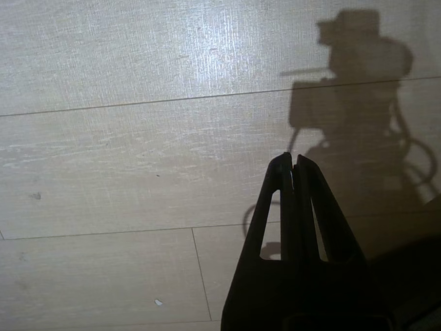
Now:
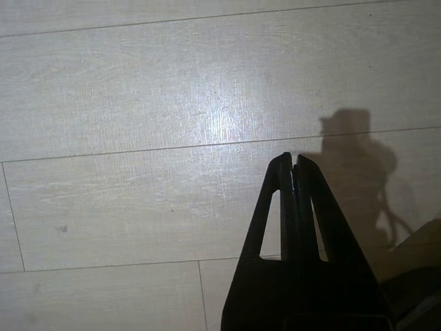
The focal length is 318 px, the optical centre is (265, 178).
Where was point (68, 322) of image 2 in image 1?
[60, 287]
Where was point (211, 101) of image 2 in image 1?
[195, 41]
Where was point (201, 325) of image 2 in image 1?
[200, 291]
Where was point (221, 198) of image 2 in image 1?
[213, 161]
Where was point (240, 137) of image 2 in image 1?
[233, 88]
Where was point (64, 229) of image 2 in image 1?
[37, 196]
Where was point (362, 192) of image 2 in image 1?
[379, 153]
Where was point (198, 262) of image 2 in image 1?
[192, 229]
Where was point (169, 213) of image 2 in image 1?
[154, 178]
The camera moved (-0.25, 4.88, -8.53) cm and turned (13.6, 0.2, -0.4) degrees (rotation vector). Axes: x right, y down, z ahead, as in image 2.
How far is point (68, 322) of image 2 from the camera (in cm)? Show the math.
Same point in image 1: (60, 287)
Lens distortion: small
With the camera's turn undone = (60, 287) rotated by (-13.6, -0.2, 0.4) degrees = (32, 379)
Parallax in y = 379 - 322 = 57 px
Pixels from centre = 379 - 178 = 201 px
Depth = (focal length * move down - pixels from centre * move ahead) / parallax = (318 * 4.88 - 201 * (-8.53)) / 57 = (1551.84 - (-1714.53)) / 57 = 3266.37 / 57 = 57.3 cm
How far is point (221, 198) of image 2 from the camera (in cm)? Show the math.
Same point in image 1: (213, 161)
Lens distortion: small
With the camera's turn undone = (213, 161) rotated by (-13.6, -0.2, 0.4) degrees = (211, 237)
Parallax in y = 237 - 198 = 39 px
Pixels from centre = 237 - 178 = 59 px
Depth = (focal length * move down - pixels from centre * move ahead) / parallax = (318 * 4.88 - 59 * (-8.53)) / 39 = (1551.84 - (-503.27)) / 39 = 2055.11 / 39 = 52.7 cm
